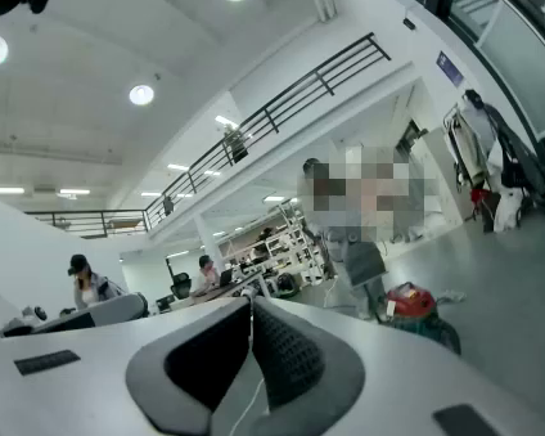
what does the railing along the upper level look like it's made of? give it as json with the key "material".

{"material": "metal"}

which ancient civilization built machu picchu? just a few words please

the inca

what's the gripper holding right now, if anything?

the gripper doesn't seem to be holding anything.

What's the distance from my viewpoint to the spot at (392, 300)?

Somewhere near 1.1 m.

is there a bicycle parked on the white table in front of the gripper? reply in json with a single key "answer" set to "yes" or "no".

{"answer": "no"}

Measured from the camera, is the spot at (373, 292) farther than the spot at (415, 305)?

Yes

